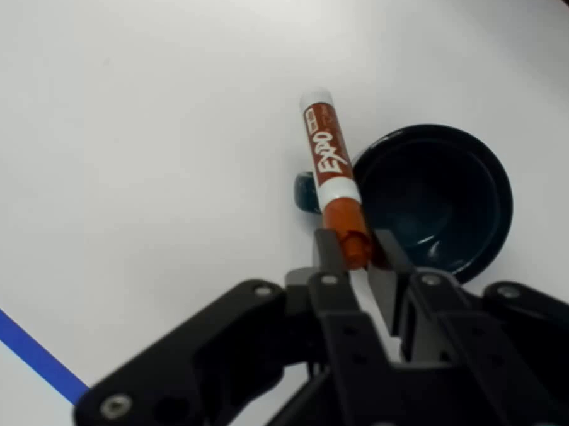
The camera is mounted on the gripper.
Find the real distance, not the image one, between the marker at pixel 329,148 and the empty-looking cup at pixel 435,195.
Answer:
171 mm
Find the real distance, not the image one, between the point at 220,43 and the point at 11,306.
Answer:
296 mm
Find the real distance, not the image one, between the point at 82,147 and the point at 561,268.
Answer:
401 mm
